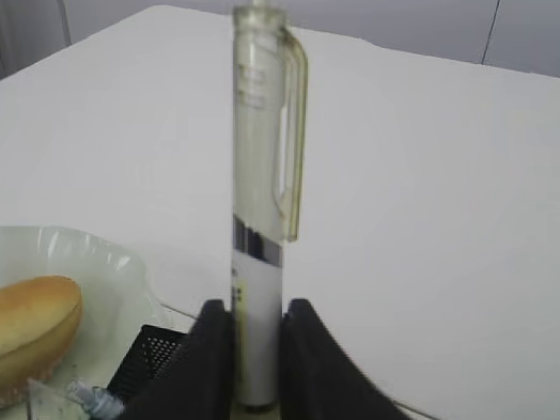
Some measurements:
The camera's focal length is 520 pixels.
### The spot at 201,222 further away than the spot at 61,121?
No.

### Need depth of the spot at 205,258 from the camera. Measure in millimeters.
459

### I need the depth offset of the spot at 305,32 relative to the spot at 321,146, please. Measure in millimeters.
310

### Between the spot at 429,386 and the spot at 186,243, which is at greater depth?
spot at 186,243

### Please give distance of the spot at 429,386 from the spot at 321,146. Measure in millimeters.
321

